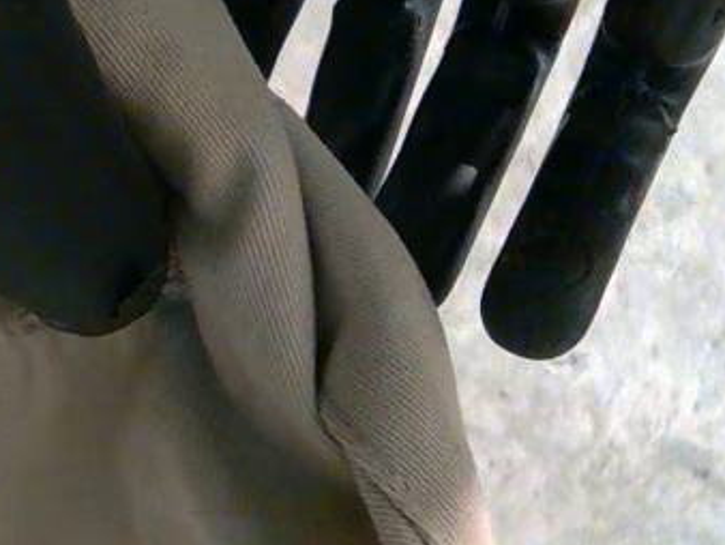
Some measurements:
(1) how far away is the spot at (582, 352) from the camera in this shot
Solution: 0.704 m.
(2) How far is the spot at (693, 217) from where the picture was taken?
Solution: 0.719 m.
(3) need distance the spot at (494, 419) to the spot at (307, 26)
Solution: 0.419 m.
